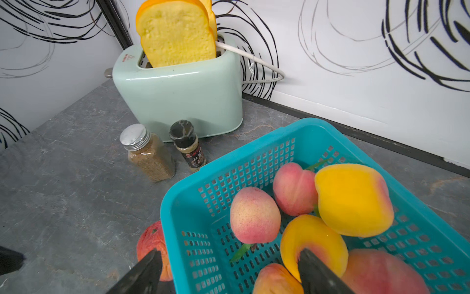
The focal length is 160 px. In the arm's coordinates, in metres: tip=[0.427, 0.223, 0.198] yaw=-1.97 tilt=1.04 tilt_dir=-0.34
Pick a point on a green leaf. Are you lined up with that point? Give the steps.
Green leaf: at (245, 247)
Spot straight below the gripper: (241, 251)
Offset right in the image ≈ 0.005 m
Offset up in the image ≈ 0.004 m
Image right, in the arm's axes = (cos(yaw), sin(yaw)) = (cos(-1.97), sin(-1.97)) = (-0.389, -0.921)
Image up, in the arm's axes = (-sin(yaw), cos(yaw)) = (0.921, -0.389)
Move = offset right · image right + offset up · image up = 0.005 · (-0.389, -0.921) + 0.004 · (0.921, -0.389) = (0.002, -0.006) m
Goal = tip + move = (0.427, 0.223) + (0.002, -0.006) = (0.429, 0.217) m
Length of the move = √(0.002² + (-0.006)²) = 0.006 m
Lined up (within 0.02 m)? 0.006 < 0.02, so yes
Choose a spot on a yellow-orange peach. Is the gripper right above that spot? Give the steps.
Yellow-orange peach: at (355, 204)
Spot straight below the gripper: (241, 251)
Offset right in the image ≈ 0.117 m
Offset up in the image ≈ 0.035 m
Image right, in the arm's axes = (cos(yaw), sin(yaw)) = (cos(-1.97), sin(-1.97)) = (-0.389, -0.921)
Image up, in the arm's axes = (-sin(yaw), cos(yaw)) = (0.921, -0.389)
Move = offset right · image right + offset up · image up = 0.117 · (-0.389, -0.921) + 0.035 · (0.921, -0.389) = (-0.013, -0.121) m
Goal = tip + move = (0.427, 0.223) + (-0.013, -0.121) = (0.414, 0.102) m
Length of the move = √((-0.013)² + (-0.121)²) = 0.122 m
Lined up (within 0.02 m)? 0.122 ≥ 0.02, so no
